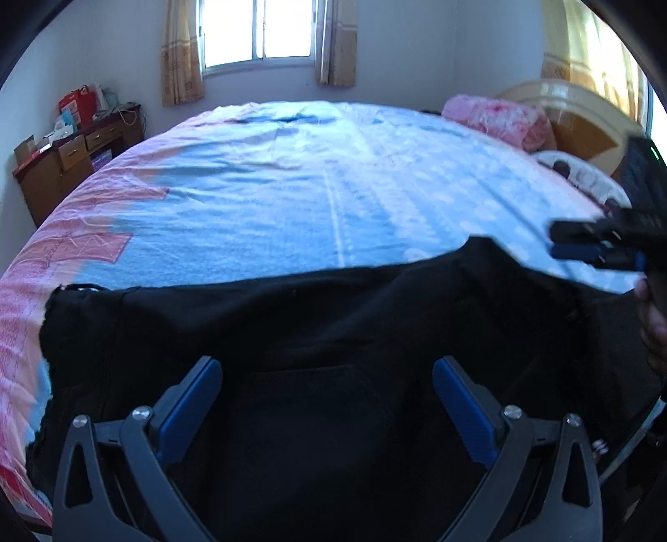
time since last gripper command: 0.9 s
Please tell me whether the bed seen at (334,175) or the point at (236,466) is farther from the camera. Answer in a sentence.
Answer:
Of the bed seen at (334,175) and the point at (236,466), the more remote from the camera is the bed seen at (334,175).
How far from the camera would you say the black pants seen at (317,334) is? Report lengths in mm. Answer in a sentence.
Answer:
In this image, the depth of the black pants seen at (317,334) is roughly 124 mm.
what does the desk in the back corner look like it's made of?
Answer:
brown wood
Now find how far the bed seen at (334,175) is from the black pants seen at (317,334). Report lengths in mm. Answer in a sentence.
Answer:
The 3D distance between the black pants seen at (317,334) and the bed seen at (334,175) comes to 250 mm.
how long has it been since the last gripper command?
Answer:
it's been 0.9 s since the last gripper command.
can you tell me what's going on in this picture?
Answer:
a gripper is in front of a black garment laid out on a bed in a bedroom, with a desk and curtained windows in the background.
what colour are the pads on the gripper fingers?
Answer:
the pads on the gripper fingers are blue.
